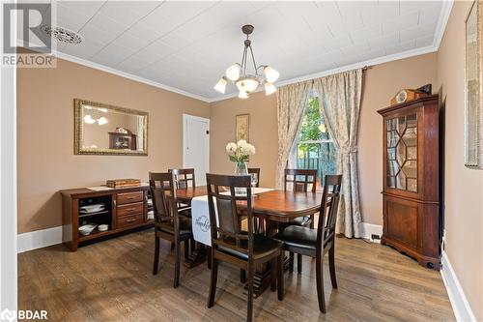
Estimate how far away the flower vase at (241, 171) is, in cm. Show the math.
Edges: (241, 161), (241, 195)
Physical size ≈ 35.9 cm
Size in the image = 195 − 161 = 34 px
Focal length ≈ 230 px
Depth = focal length × physical size ÷ size in the image = 230 × 35.9 ÷ 34 = 242.9 cm
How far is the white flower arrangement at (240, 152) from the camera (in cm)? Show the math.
Edges: (226, 151), (255, 151)
Physical size ≈ 30.4 cm
Size in the image = 255 − 226 = 29 px
Depth = focal length × physical size ÷ size in the image = 230 × 30.4 ÷ 29 = 241.1 cm
